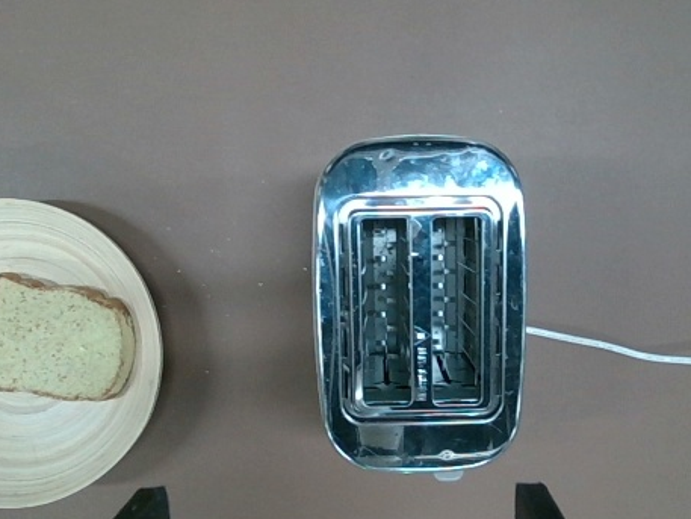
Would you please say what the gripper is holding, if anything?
Nothing; the gripper is empty.

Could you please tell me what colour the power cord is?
The power cord is white.

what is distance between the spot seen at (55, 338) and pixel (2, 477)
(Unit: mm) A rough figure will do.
About 159 millimetres apart.

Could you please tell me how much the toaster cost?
Can't tell from the photo.

